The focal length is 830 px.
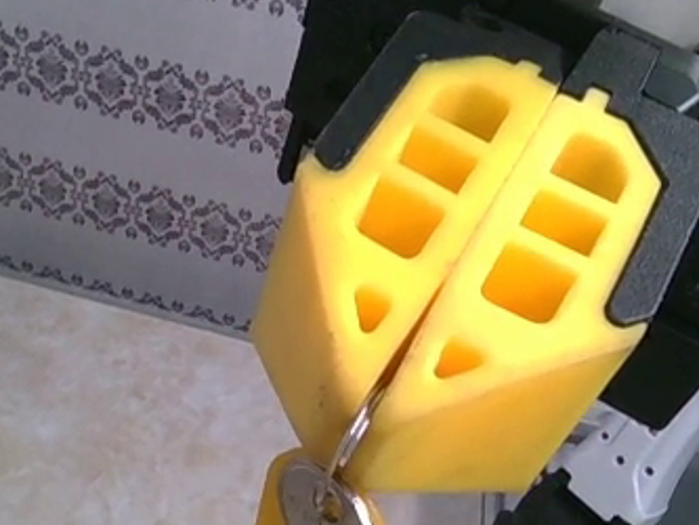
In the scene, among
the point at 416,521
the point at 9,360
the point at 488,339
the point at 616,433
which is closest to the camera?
the point at 488,339

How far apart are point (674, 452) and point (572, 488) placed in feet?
0.230

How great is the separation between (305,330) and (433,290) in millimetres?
17

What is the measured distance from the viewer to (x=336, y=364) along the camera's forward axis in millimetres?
100

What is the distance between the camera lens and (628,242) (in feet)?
0.375

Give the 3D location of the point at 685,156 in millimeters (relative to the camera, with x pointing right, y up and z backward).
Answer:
(49, 15, -124)

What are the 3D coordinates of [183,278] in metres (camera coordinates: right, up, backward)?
(-0.182, -0.018, -0.902)

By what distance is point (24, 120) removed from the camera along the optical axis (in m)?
0.835

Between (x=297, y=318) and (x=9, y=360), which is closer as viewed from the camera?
(x=297, y=318)

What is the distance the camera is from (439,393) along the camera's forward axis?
9.8 cm

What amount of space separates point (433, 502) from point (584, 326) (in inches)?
24.94

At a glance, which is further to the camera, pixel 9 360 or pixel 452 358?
pixel 9 360

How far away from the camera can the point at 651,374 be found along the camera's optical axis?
0.167 meters

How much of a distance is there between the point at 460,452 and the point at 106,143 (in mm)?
788

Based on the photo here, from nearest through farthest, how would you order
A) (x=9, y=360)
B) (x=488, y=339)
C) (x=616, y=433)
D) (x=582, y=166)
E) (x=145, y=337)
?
(x=488, y=339) → (x=582, y=166) → (x=616, y=433) → (x=9, y=360) → (x=145, y=337)

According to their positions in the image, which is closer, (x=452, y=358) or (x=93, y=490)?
(x=452, y=358)

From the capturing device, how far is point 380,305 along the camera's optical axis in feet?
0.344

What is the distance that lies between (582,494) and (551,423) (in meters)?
0.453

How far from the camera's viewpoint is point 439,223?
113 millimetres

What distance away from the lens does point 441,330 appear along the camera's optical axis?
10.2 centimetres

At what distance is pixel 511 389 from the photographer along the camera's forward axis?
0.331 feet

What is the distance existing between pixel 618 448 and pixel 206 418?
36.9 centimetres

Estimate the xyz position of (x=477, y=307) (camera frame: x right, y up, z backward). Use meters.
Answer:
(0.016, -0.006, -0.105)
